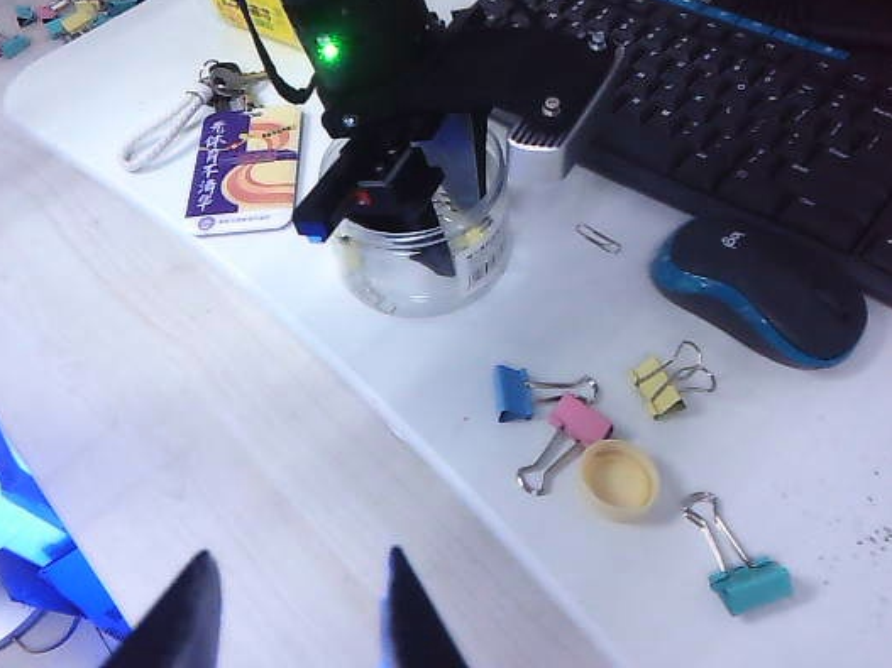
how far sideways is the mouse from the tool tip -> right 18 cm
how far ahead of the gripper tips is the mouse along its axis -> about 24 cm
